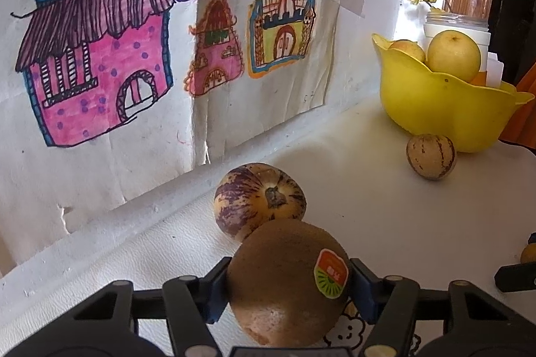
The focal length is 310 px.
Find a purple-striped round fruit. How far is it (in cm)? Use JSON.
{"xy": [254, 194], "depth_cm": 16.4}
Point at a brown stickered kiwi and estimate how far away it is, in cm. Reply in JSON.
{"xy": [279, 307], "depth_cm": 10.9}
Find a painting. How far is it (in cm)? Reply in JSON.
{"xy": [282, 22], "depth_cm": 20.0}
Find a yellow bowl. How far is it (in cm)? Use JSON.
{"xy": [426, 101], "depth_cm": 29.2}
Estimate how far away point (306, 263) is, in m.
0.117
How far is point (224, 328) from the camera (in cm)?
14.0
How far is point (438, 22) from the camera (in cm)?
27.2
